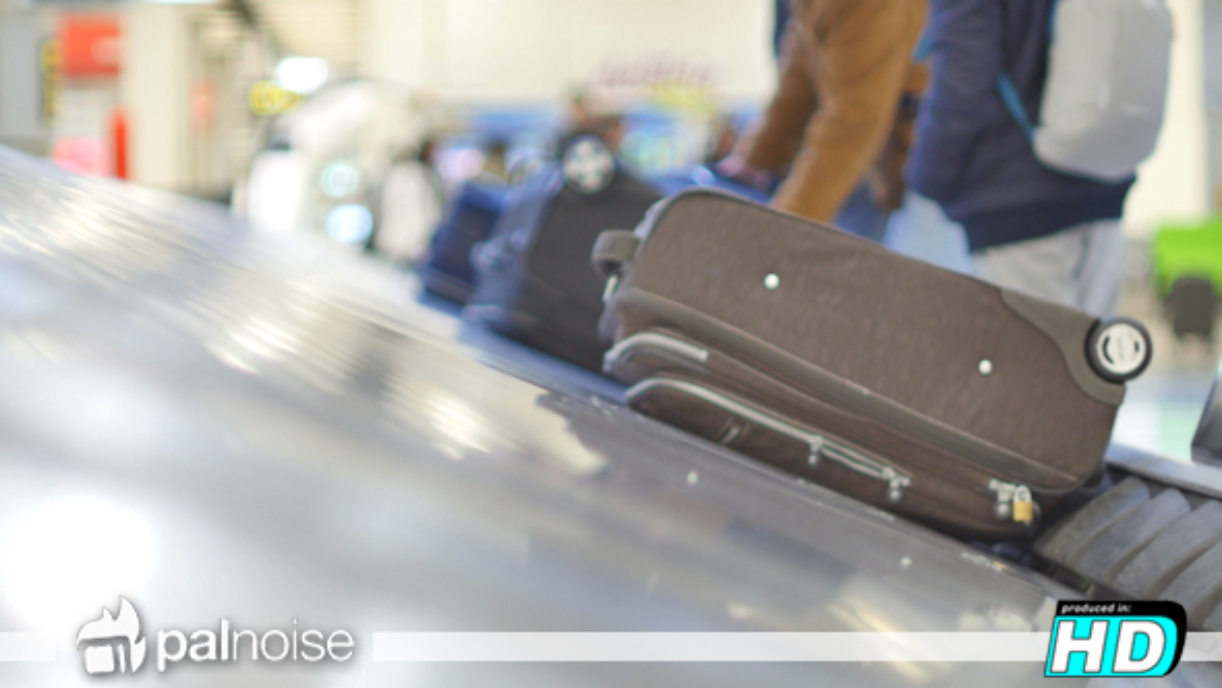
The range from the camera to the suitcase zipper seen at (790, 432) is 184cm.
As for the spot at (1129, 17) and the dark suitcase seen at (860, 365), the farther away is the spot at (1129, 17).
Looking through the camera, the spot at (997, 27) is about 244cm away.
From the suitcase zipper seen at (790, 432) to the spot at (1129, 17) it is 101cm.
The camera sees the spot at (1036, 218) at a depth of 251cm.
From where the picture was taken, the spot at (665, 347) is about 185cm away.
